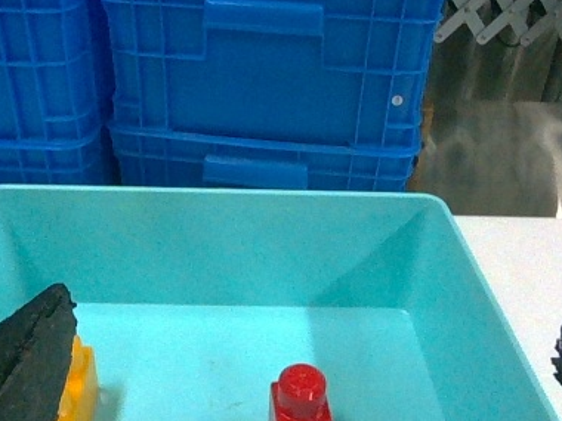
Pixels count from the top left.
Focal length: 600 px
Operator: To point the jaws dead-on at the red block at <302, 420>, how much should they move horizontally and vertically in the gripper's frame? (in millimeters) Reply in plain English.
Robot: The sideways and vertical offset from the gripper's axis to the red block at <302, 420> is 10 mm right and 200 mm down.
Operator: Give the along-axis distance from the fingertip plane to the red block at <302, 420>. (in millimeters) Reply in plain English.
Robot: The fingertips would come level with the red block at <302, 420> after a forward move of 131 mm.
